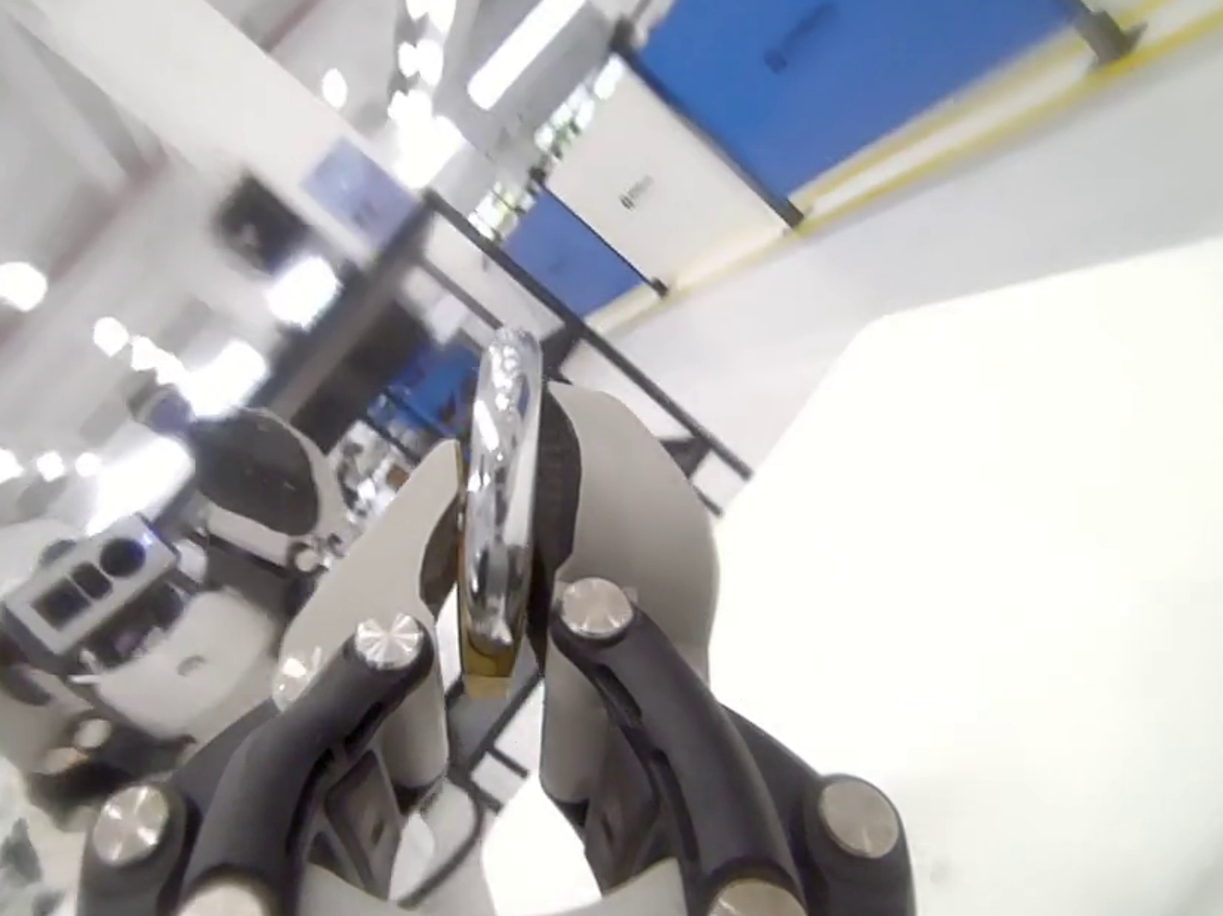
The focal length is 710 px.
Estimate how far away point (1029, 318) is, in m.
0.465
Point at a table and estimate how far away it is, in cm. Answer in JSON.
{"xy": [1060, 520], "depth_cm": 34.8}
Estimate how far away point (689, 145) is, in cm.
298.9
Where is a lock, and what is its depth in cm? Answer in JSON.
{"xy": [496, 554], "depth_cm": 10.0}
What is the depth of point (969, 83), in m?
2.114
